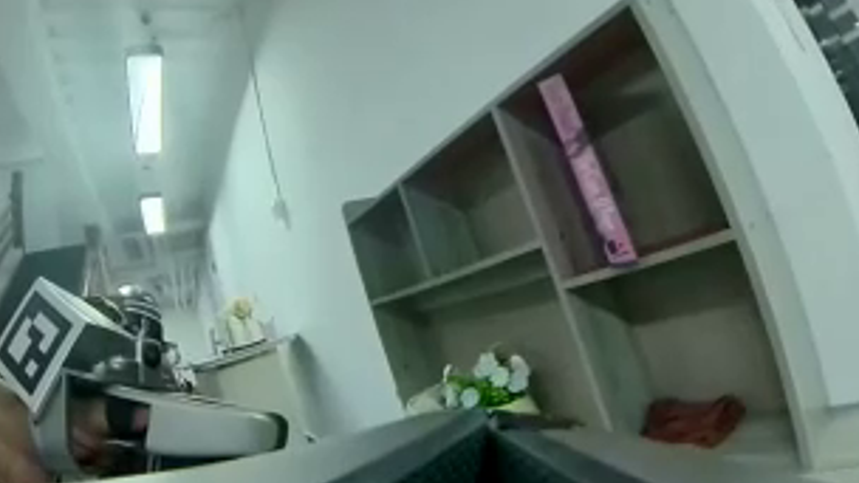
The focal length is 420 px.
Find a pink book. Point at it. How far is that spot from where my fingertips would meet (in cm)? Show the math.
Where the fingertips would meet: pixel (462, 394), depth ≈ 10.7 cm
Pink book: pixel (586, 173), depth ≈ 49.5 cm
Ahead = object depth − fingertip depth = 49.5 − 10.7 = 38.8 cm
Right of the fingertips ≈ 12.2 cm
Down from the fingertips ≈ -7.7 cm
Total distance = √(ahead² + right² + down²) = √(38.8² + 12.2² + (-7.7)²) = 41.4 cm
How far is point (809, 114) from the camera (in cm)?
42.9
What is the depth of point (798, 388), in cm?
36.2
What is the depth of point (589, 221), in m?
0.66
